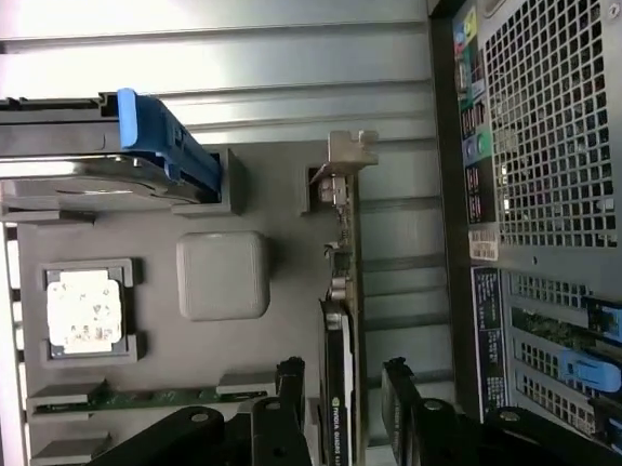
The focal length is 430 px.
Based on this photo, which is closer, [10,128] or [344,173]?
[10,128]

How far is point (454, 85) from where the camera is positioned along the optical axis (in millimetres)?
269

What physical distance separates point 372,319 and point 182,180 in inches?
6.51

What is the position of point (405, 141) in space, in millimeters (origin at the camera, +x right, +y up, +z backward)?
(63, 61, -285)

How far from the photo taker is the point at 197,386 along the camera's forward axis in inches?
10.94

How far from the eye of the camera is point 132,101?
120 millimetres

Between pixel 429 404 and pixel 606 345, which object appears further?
pixel 606 345

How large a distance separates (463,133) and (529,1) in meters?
0.089

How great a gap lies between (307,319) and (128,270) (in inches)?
4.62

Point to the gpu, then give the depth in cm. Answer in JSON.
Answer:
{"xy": [343, 303], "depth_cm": 21.0}

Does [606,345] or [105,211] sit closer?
[606,345]

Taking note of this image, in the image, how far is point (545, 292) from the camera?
0.223 meters

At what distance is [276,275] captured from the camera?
282 mm

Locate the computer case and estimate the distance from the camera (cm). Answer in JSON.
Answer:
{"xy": [539, 121], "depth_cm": 18.6}

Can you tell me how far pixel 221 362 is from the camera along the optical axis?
0.916 feet

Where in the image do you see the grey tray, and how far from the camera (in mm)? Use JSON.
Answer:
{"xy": [285, 213], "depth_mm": 282}

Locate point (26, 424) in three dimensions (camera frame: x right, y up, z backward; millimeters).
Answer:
(-188, -126, -280)

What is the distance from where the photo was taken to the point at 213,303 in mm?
137

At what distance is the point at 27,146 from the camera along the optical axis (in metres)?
0.128

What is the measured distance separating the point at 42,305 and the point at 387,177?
0.237 metres
